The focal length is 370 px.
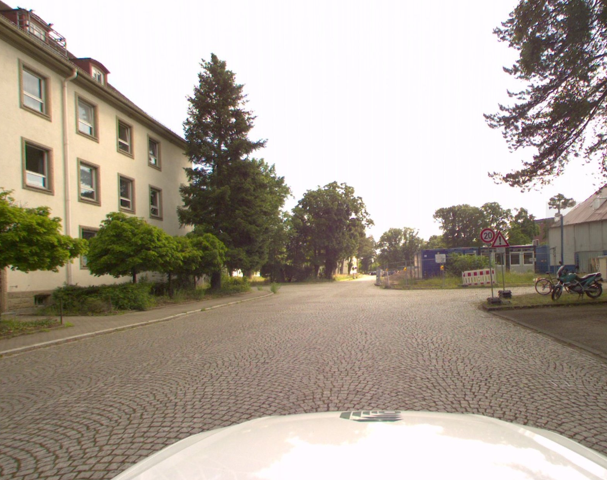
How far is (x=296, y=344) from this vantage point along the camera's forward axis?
25.4 ft

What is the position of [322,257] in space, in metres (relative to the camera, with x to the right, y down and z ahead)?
(3.78, 3.04, 64.71)

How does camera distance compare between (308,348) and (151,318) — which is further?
(151,318)

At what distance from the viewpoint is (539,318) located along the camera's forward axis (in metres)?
9.80

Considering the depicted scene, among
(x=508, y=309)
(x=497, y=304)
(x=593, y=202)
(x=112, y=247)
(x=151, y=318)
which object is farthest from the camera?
(x=593, y=202)

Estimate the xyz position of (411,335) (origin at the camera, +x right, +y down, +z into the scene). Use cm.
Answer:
(252, 217, 816)

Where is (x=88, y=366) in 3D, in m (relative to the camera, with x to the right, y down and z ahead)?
(-3.68, 2.22, 7.14)

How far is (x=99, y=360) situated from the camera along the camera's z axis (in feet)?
25.1

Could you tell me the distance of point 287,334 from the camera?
898 centimetres

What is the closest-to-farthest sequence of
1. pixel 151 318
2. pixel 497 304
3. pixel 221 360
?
pixel 221 360, pixel 497 304, pixel 151 318

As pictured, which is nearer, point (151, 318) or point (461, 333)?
point (461, 333)

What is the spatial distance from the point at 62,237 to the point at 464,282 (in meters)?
21.0

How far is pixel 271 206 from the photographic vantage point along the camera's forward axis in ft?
202

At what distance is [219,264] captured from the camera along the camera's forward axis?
81.7ft

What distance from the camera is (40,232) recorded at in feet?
40.7

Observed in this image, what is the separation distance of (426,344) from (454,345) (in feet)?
1.76

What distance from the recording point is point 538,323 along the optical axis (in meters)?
8.97

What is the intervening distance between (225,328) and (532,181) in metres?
15.3

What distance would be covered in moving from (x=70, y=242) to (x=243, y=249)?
47.9 ft

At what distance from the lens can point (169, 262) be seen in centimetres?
2024

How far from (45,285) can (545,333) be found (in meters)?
20.9

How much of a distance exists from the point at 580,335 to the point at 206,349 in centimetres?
790

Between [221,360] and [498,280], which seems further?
[498,280]
